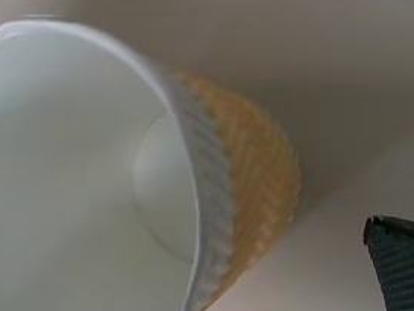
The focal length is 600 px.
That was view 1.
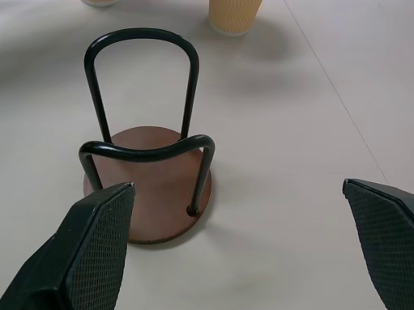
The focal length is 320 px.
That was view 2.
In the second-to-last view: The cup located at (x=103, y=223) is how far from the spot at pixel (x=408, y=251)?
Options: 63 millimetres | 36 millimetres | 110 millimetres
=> 110 millimetres
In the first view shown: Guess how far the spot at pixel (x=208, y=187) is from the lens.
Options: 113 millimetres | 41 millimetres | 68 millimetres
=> 113 millimetres
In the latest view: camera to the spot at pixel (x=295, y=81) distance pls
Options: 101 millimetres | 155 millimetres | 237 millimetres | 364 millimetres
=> 364 millimetres
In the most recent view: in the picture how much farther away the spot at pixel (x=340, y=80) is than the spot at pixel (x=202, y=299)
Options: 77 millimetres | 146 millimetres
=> 146 millimetres
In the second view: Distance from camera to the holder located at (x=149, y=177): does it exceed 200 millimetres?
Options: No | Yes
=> Yes
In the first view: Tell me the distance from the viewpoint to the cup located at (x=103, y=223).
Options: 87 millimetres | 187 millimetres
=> 187 millimetres
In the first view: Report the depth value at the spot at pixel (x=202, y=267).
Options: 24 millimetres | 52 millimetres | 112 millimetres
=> 112 millimetres
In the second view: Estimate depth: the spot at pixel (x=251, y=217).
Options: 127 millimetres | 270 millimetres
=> 270 millimetres
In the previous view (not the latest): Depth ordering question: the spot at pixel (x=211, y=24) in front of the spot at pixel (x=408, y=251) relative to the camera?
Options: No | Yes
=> No
